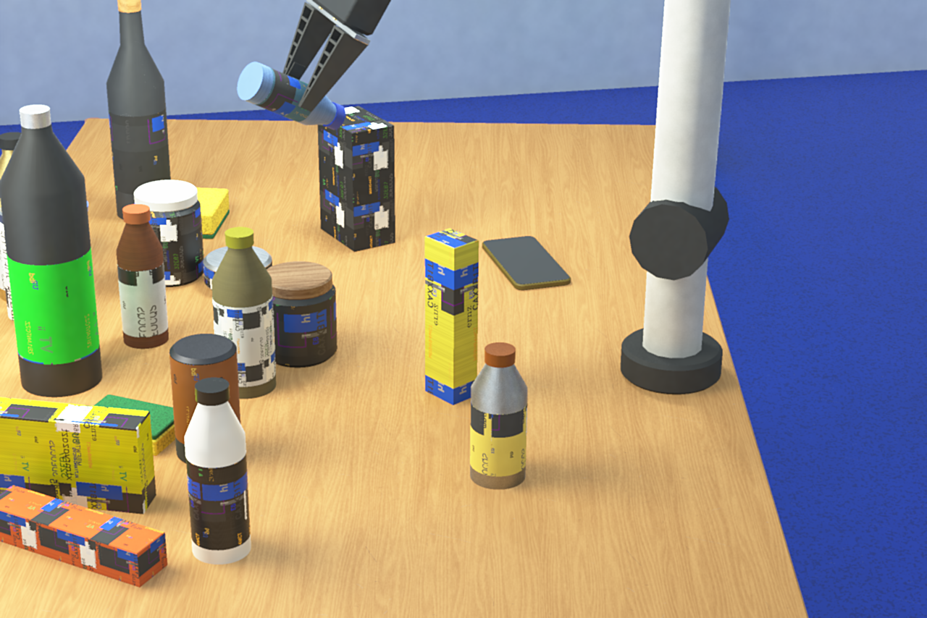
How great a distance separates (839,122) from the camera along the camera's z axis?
543.7cm

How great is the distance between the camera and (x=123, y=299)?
1928 millimetres

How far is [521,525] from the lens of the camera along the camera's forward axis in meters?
1.605

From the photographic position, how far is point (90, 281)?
181.8 centimetres

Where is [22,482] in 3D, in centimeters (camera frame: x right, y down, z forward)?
(-42.3, 16.6, 162.7)

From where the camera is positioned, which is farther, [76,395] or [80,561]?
[76,395]

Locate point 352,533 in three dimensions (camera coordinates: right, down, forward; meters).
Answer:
(-0.104, 0.211, 1.589)

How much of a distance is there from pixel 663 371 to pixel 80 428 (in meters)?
0.628

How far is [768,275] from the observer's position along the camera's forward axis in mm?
4307

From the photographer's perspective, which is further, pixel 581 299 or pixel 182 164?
pixel 182 164

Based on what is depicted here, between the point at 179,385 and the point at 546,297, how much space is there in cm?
57.6

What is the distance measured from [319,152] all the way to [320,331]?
1.368 feet

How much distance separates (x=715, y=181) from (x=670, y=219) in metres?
3.205

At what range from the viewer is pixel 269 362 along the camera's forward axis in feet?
6.016

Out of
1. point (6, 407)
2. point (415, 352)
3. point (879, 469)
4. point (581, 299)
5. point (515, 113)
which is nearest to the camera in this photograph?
point (6, 407)

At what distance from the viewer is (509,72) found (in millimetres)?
5647

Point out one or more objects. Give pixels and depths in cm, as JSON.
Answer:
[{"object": "bottle", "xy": [50, 263], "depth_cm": 177.0}]

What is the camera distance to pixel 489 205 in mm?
2371
